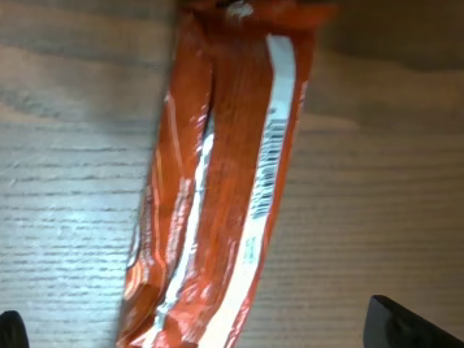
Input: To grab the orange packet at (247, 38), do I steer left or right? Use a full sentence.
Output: Horizontally, the orange packet at (247, 38) is offset from the gripper to the right.
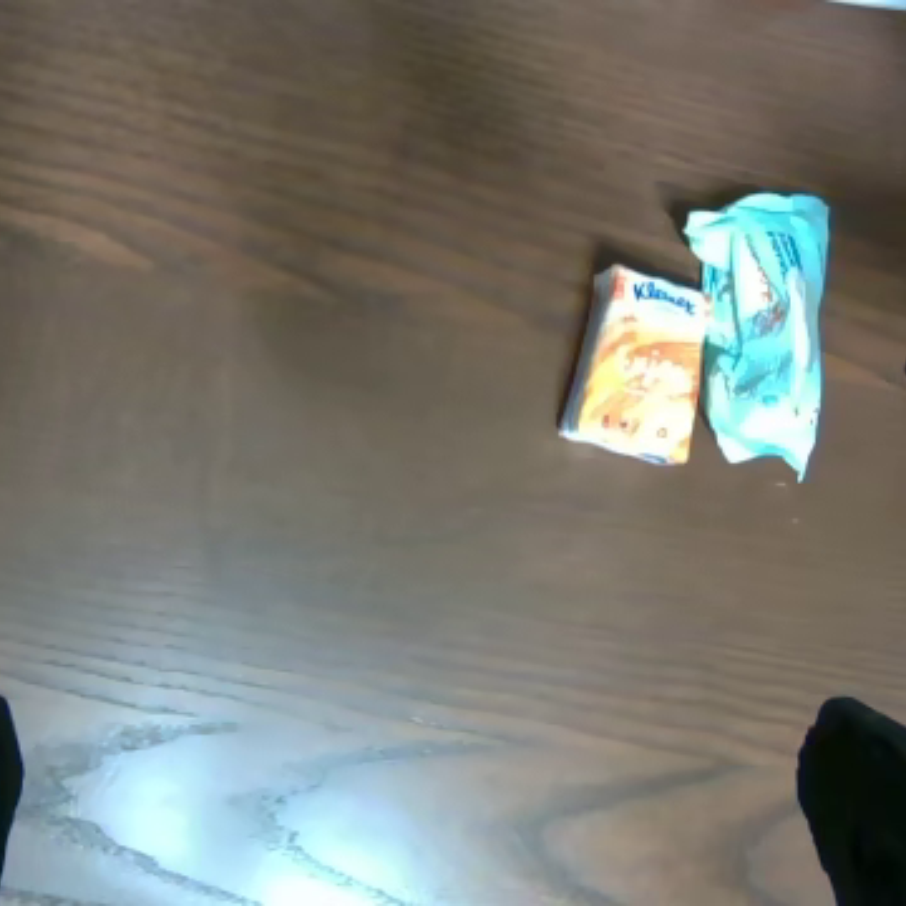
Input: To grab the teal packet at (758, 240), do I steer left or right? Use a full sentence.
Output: Horizontally, the teal packet at (758, 240) is offset from the gripper to the right.
